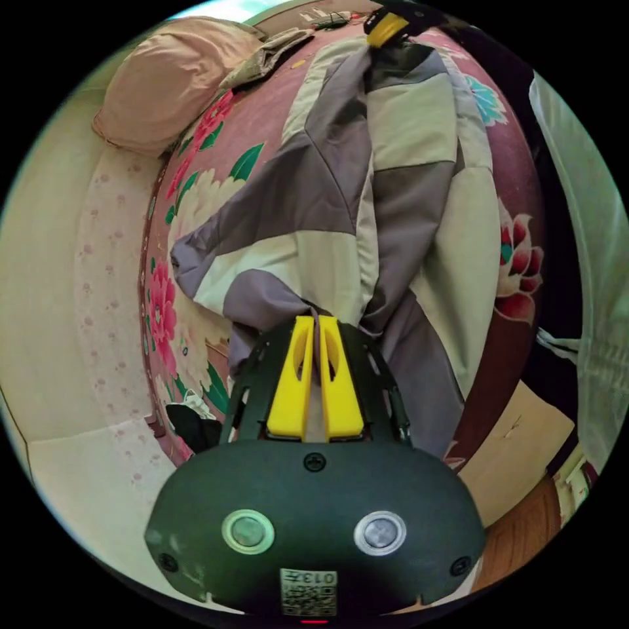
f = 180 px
Input: Where along the depth axis is pixel 196,217, counting from the camera?
1) 10 in 2) 17 in
Output: 2
Input: Estimate depth: pixel 214,405.
1) 17 in 2) 10 in 3) 6 in
Output: 1
Input: Which is more close to camera, pixel 447,229 or pixel 198,427?
1) pixel 447,229 2) pixel 198,427
Output: 1
Input: Based on this photo, what's the distance between pixel 460,238 and pixel 211,414?
1) 8 in 2) 46 in 3) 26 in 4) 14 in
Output: 3
